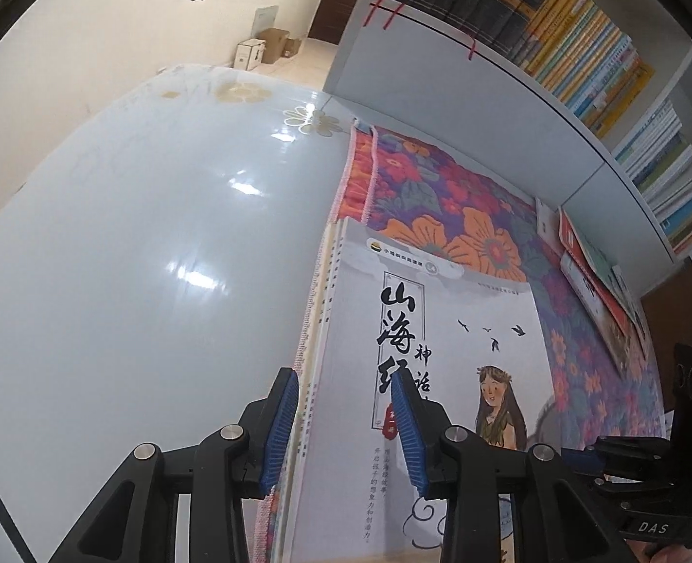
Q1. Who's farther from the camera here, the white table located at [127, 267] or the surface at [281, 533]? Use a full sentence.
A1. In terms of distance to the camera, between the white table located at [127, 267] and the surface at [281, 533] the larger belongs to the white table located at [127, 267].

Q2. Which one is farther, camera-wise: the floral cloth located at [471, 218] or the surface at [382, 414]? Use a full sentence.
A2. Comparing the surface at [382, 414] and the floral cloth located at [471, 218], the more distant object is the floral cloth located at [471, 218].

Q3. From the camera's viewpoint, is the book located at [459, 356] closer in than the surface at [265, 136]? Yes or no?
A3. yes

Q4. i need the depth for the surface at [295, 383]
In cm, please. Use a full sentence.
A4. Looking through the camera, the surface at [295, 383] is about 11.1 cm away.

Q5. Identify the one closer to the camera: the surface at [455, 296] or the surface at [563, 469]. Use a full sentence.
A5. Between the surface at [455, 296] and the surface at [563, 469], the one that comes first in depth is the surface at [563, 469].

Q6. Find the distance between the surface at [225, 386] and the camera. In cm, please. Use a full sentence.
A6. From the viewpoint of this photo, the surface at [225, 386] is 15.4 cm away.

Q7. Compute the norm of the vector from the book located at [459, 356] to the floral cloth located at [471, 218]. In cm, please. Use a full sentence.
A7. A string stretched from the book located at [459, 356] to the floral cloth located at [471, 218] would measure 19.6 cm.

